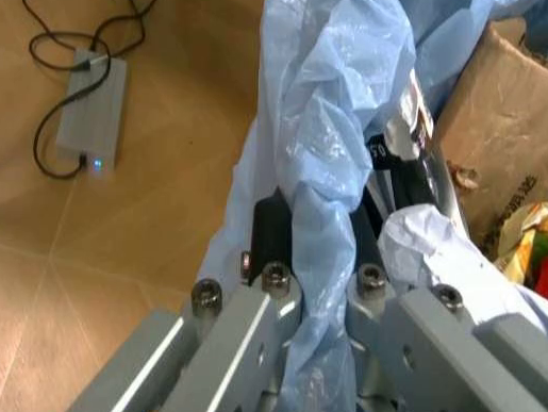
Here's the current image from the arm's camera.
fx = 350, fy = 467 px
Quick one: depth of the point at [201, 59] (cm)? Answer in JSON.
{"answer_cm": 118.1}
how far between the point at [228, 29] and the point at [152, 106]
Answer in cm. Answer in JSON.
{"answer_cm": 41.9}
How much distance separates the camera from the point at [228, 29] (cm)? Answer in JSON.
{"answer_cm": 128.6}
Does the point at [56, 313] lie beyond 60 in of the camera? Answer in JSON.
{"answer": false}
